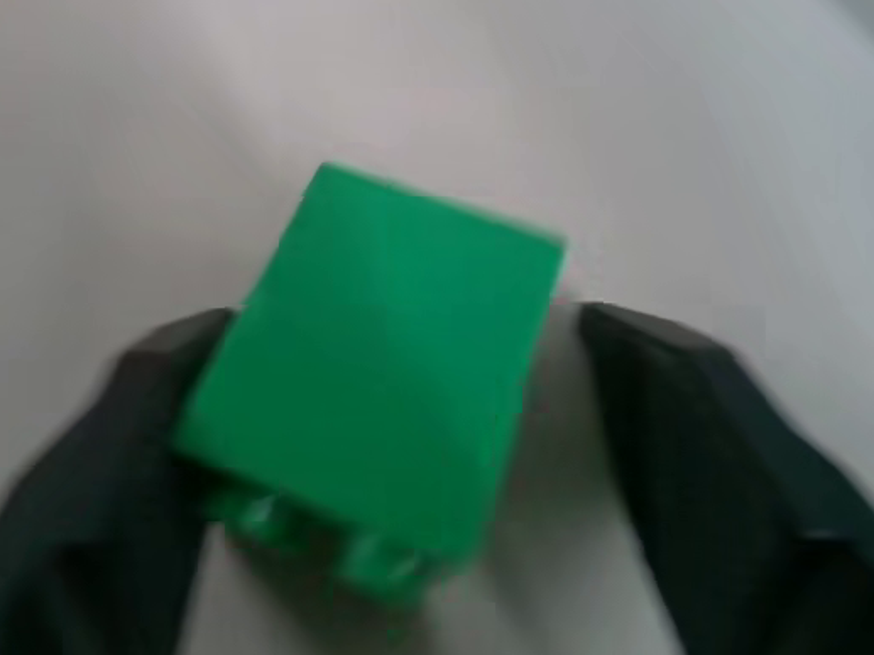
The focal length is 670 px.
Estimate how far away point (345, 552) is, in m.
0.07
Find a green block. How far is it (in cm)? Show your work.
Pixel: (387, 363)
Endpoints: (313, 527), (433, 197)
Span in the image = √((433 − 313)² + (527 − 197)²) = 351 px
True span ≈ 4.4 cm
Distance from the camera = focal length × true span / span in the image = 670 × 4.4 / 351 = 8.4 cm
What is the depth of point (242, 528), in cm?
7.3
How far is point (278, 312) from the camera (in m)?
0.08
